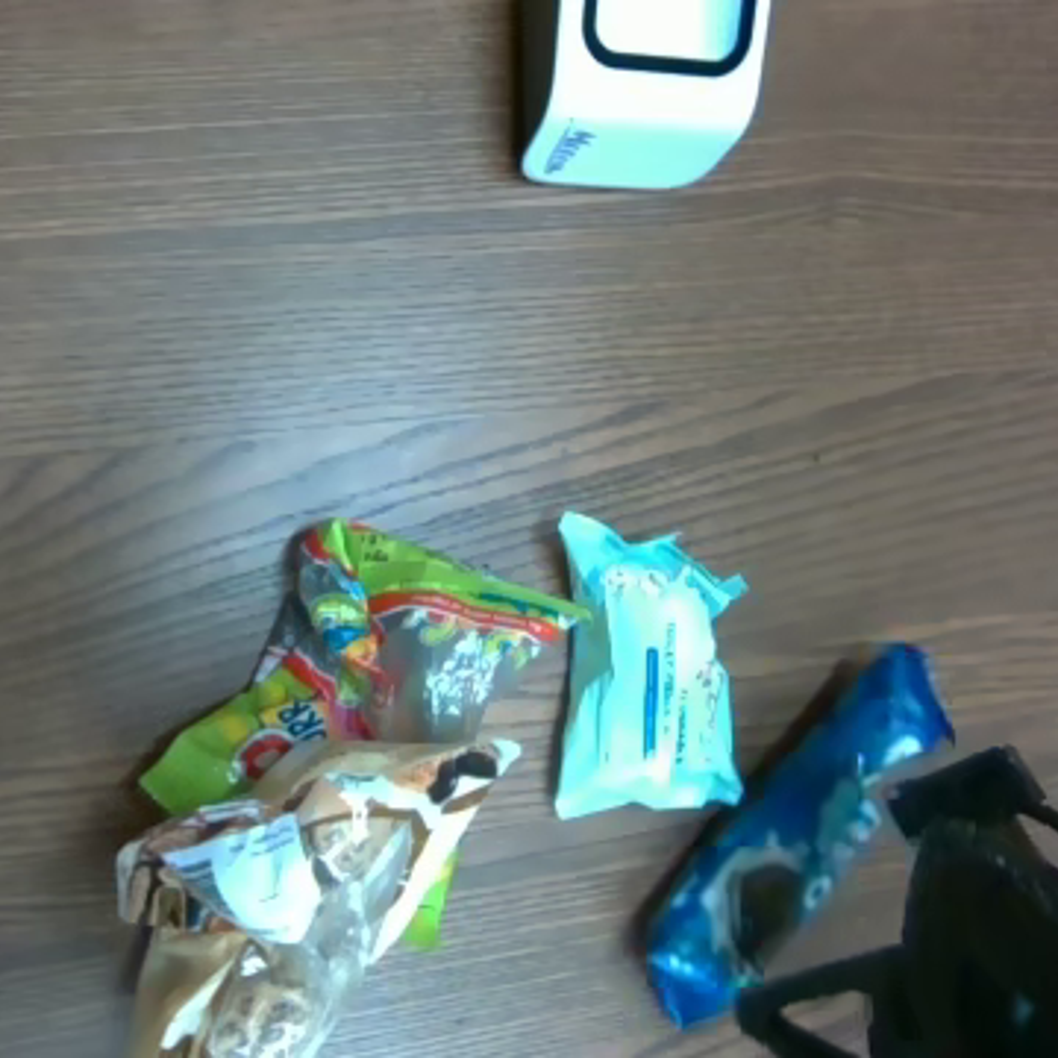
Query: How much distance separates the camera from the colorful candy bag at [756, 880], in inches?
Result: 16.1 in.
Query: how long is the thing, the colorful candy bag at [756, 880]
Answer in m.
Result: 0.187 m.
